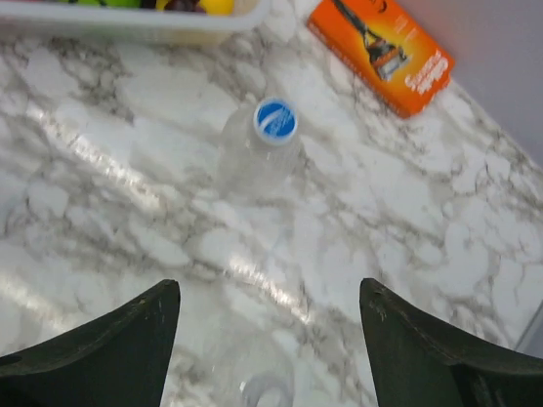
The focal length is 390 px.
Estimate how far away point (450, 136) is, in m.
0.514
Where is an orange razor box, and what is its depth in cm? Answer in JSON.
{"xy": [373, 34], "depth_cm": 47.3}
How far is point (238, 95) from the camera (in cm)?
45.1
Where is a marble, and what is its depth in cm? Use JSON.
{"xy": [96, 205], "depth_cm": 41.0}
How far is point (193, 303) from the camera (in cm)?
42.7
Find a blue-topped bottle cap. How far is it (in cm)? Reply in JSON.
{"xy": [275, 121], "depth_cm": 23.9}
